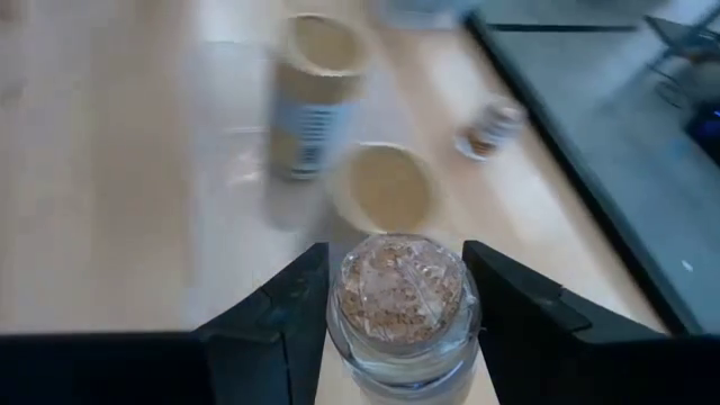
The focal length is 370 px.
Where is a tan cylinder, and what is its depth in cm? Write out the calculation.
Position in the image: (321, 62)
Endpoints: (274, 87), (352, 110)
Size in pixels = √((352 - 274)² + (110 - 87)²) = 81 px
Actual size ≈ 4.9 cm
Distance from the camera = focal length · actual size / size in pixels = 370 · 4.9 / 81 = 22.4 cm
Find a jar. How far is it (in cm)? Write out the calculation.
Position in the image: (403, 303)
Endpoints: (327, 319), (479, 319)
Size in pixels = 479 - 327 = 152 px
Actual size ≈ 3.6 cm
Distance from the camera = focal length · actual size / size in pixels = 370 · 3.6 / 152 = 8.8 cm
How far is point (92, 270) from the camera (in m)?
0.23
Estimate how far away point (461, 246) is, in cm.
31.7
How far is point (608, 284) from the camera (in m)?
0.34
